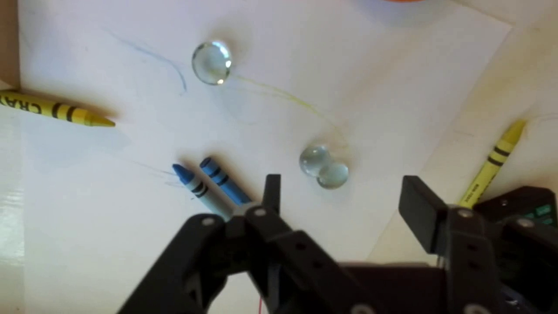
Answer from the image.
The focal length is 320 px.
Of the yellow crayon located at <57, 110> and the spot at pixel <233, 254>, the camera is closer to the spot at pixel <233, 254>.
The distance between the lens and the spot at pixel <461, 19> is 15 centimeters.
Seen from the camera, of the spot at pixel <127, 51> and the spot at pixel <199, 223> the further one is the spot at pixel <127, 51>.
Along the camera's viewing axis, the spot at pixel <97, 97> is 16 centimeters out.
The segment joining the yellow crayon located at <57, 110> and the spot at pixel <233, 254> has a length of 11 centimeters.
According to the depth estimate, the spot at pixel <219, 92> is 16 centimeters from the camera.
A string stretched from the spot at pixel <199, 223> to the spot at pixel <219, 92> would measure 7 centimeters.
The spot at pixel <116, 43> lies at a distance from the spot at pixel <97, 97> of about 3 centimeters.
